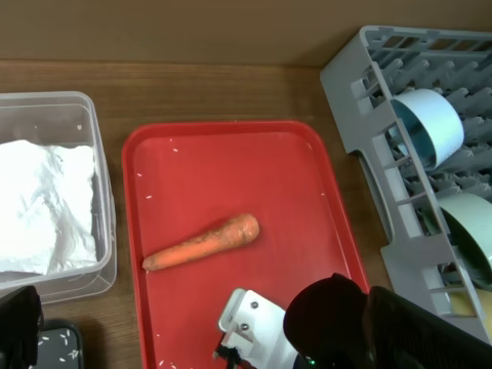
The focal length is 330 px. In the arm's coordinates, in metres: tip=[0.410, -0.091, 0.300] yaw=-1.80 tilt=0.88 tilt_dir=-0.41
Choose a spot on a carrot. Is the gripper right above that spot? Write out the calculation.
Carrot: at (238, 232)
Spot straight below the gripper: (146, 320)
Offset right in the picture ≈ 0.100 m
Offset up in the picture ≈ 0.099 m
Picture right, in the arm's axes = (cos(yaw), sin(yaw)) = (cos(-1.80), sin(-1.80)) = (-0.227, -0.974)
Picture up, in the arm's axes = (-sin(yaw), cos(yaw)) = (0.974, -0.227)
Move = offset right × picture right + offset up × picture up = 0.100 × (-0.227, -0.974) + 0.099 × (0.974, -0.227) = (0.074, -0.120) m
New position = tip + move = (0.410, -0.091) + (0.074, -0.120) = (0.484, -0.211) m
Distance to move = √(0.074² + (-0.120)²) = 0.141 m
Lined up (within 0.02 m)? 0.141 ≥ 0.02, so no
